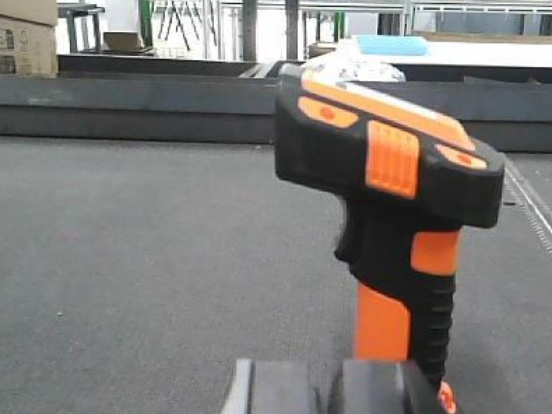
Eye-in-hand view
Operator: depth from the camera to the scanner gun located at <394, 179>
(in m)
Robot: 0.263 meters.
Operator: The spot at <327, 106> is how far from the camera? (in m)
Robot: 0.266 meters.
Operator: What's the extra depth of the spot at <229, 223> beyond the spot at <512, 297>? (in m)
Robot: 0.148 meters.
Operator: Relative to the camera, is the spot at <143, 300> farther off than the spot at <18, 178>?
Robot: No.
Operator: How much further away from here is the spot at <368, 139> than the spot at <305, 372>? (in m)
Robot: 0.156 meters.
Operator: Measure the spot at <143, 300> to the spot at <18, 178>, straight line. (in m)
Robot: 0.342 meters.
